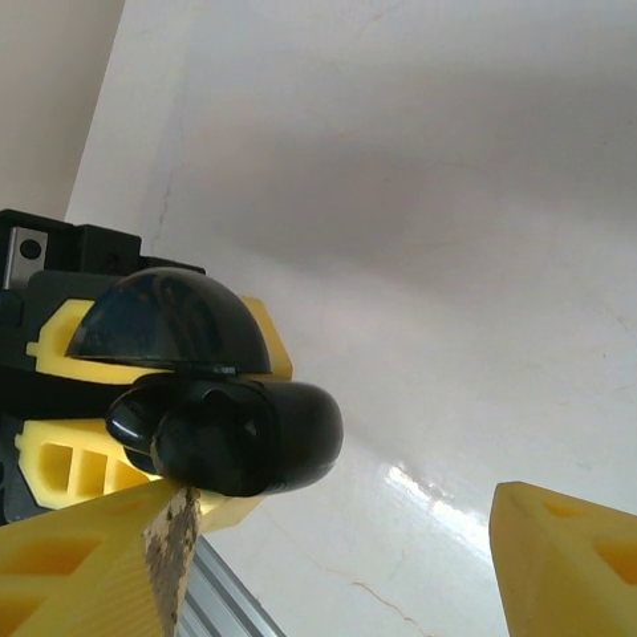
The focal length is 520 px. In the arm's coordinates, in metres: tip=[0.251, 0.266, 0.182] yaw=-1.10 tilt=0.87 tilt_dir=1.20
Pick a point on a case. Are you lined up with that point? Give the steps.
Case: pixel (254, 431)
Where the gripper would land, going straight down: (583, 440)
Error right in the picture ~ -0.004 m
Error up in the picture ~ 0.014 m
Picture right, in the arm's axes = (cos(yaw), sin(yaw)) = (cos(-1.10), sin(-1.10)) = (0.454, -0.891)
Picture up, in the arm's axes = (-sin(yaw), cos(yaw)) = (0.891, 0.454)
Move = error right * picture right + error up * picture up = -0.004 * (0.454, -0.891) + 0.014 * (0.891, 0.454) = (0.011, 0.010) m
New position = tip + move = (0.251, 0.266) + (0.011, 0.010) = (0.262, 0.276) m
Length of the move = sqrt(0.011**2 + 0.010**2) = 0.015 m
Lined up (within 0.02 m)? 0.015 < 0.02, so yes
